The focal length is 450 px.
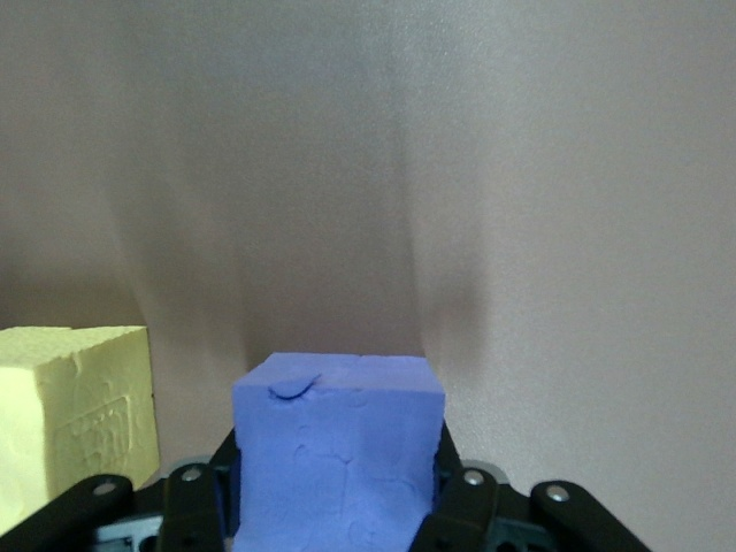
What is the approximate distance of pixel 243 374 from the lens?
0.184 metres

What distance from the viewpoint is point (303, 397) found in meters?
0.124

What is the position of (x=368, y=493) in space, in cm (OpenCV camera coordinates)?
(-0.1, 6.0, 12.4)

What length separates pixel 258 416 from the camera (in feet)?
0.407

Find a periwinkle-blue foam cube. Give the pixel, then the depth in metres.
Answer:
(336, 454), 0.124 metres

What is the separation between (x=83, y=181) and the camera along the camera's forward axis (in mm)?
179

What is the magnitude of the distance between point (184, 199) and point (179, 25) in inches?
2.60

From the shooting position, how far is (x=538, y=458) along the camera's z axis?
0.595 feet

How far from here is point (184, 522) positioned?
8.8 centimetres

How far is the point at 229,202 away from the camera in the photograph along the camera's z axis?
17.7 cm

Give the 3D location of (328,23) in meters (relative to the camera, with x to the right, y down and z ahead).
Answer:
(-0.016, -0.097, 0.167)

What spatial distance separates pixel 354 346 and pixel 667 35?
0.542ft

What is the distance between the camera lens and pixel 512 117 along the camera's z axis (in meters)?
0.168

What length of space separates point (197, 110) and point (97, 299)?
3.46 inches

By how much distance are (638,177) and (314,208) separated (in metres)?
0.125
